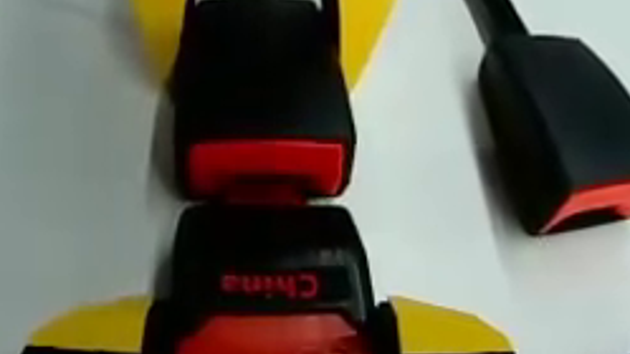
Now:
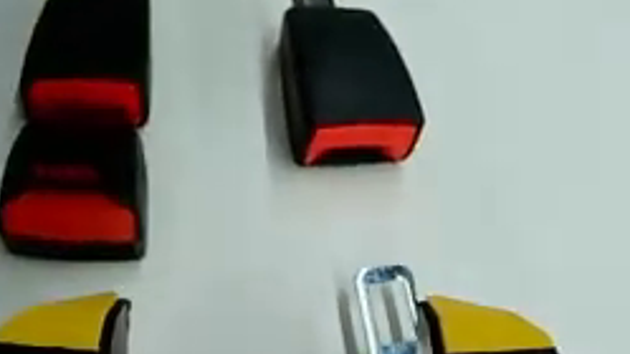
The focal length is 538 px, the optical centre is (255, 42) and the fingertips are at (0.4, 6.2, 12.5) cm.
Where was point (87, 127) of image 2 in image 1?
[280, 204]
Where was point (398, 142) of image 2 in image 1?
out of view
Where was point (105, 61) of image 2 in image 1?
[286, 116]
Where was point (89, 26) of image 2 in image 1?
[254, 68]
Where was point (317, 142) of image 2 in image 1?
[565, 209]
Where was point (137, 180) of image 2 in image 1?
[363, 277]
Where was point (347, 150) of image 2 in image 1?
[587, 213]
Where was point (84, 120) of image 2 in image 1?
[271, 192]
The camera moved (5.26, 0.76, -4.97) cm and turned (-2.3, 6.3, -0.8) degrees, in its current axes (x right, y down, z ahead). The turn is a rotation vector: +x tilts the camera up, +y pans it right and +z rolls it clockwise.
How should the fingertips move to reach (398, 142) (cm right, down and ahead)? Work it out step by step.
Match in image 1: out of view, so can't triangulate
Depth ≈ 20.4 cm
Right of the camera ≈ 5.6 cm
Down from the camera ≈ 4.0 cm
From the fingertips = (right, down, depth) - fingertips = (5.6, 4.0, 20.4) - (0.4, 6.2, 12.5) = (5.2, -2.2, 7.9) cm
Would closing now pinch that exact spot? no
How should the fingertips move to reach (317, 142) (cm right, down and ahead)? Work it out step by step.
Match in image 1: (565, 209)
Lens distortion: too large to triangulate
Depth ≈ 19.8 cm
Right of the camera = (x - centre x) × depth / focal length = (317 - 255) × 19.8 / 538 = 2.3 cm
Down from the camera = (y - centre y) × depth / focal length = (142 - 42) × 19.8 / 538 = 3.7 cm
From the fingertips = (right, down, depth) - fingertips = (2.3, 3.7, 19.8) - (0.4, 6.2, 12.5) = (1.9, -2.5, 7.3) cm
Would closing now pinch that exact spot? no
